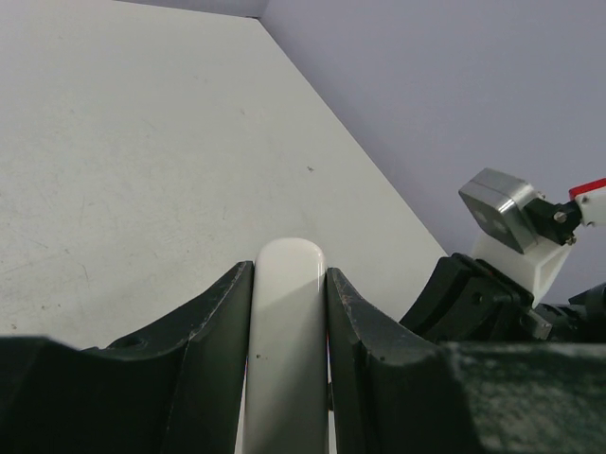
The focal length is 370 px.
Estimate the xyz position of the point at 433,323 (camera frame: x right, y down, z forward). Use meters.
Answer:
(0.083, 0.058, 0.234)

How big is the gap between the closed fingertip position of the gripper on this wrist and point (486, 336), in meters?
0.13

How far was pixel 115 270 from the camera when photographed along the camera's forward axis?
0.36 m

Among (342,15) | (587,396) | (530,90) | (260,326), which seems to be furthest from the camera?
(342,15)

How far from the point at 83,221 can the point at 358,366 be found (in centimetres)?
38.0

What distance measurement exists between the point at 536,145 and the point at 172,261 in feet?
1.92

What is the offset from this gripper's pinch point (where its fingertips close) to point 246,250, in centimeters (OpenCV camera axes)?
(-6.2, 0.6, 30.8)

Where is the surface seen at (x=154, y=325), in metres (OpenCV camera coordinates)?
(-0.034, 0.022, 0.086)

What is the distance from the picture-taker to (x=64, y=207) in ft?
1.20

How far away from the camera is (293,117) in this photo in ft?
2.21

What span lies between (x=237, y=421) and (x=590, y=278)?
715mm

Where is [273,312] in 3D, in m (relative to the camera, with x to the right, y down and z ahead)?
(-0.010, 0.028, 0.129)

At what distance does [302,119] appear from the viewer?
2.252 feet

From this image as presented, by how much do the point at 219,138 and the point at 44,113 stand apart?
21.1 cm

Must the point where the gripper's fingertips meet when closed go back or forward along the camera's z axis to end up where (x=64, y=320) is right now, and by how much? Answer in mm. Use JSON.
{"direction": "forward", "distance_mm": 165}

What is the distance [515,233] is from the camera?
204 mm

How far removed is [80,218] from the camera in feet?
1.21

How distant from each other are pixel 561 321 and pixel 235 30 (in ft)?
2.39

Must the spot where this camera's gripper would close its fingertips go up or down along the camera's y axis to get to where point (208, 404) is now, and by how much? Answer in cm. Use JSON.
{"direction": "down", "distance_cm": 2.2}

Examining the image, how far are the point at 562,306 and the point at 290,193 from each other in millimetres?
379

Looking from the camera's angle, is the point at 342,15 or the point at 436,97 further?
the point at 342,15

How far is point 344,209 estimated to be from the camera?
1.999ft

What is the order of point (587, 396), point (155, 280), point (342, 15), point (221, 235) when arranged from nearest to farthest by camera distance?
point (587, 396) → point (155, 280) → point (221, 235) → point (342, 15)

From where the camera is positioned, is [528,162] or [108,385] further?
[528,162]

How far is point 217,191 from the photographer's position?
19.02 inches

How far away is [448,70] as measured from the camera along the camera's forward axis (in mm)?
642

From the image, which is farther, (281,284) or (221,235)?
(221,235)
